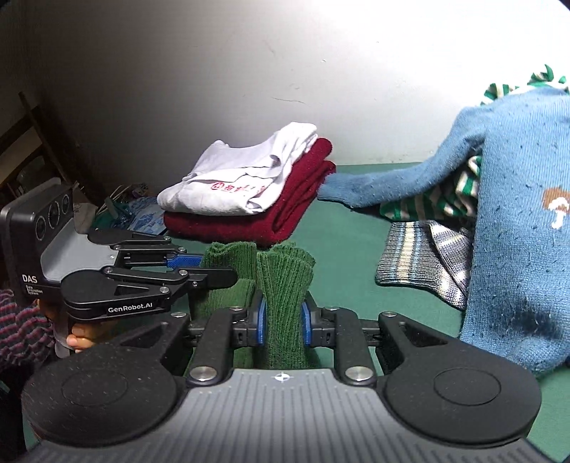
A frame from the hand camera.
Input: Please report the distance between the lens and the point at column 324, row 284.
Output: approximately 10.2in
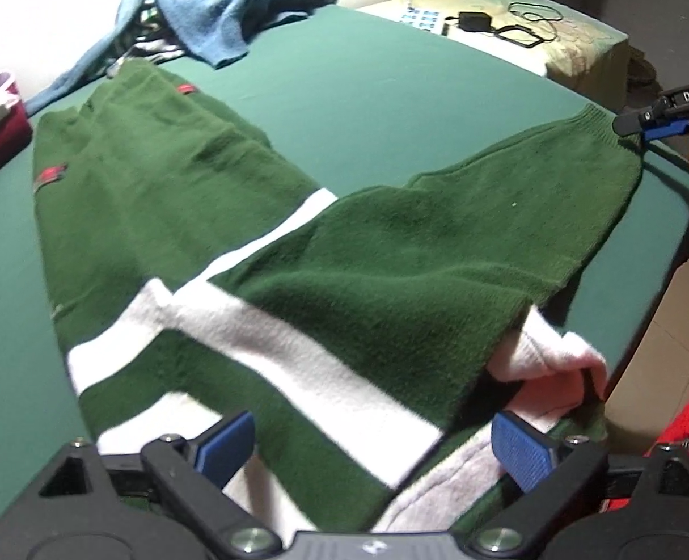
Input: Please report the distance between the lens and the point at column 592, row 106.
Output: approximately 12.8in
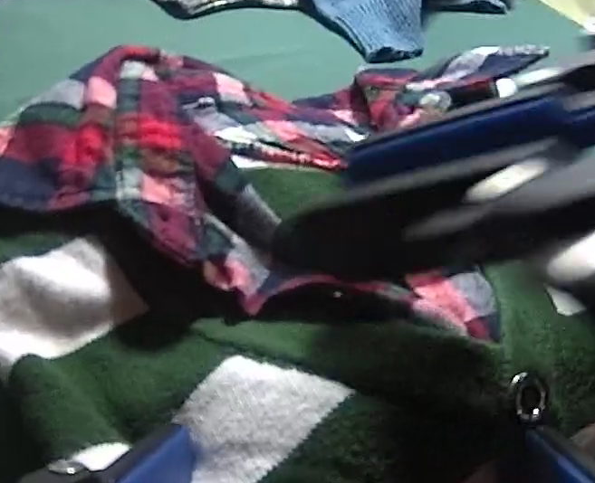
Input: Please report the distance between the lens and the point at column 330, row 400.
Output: approximately 5.8in
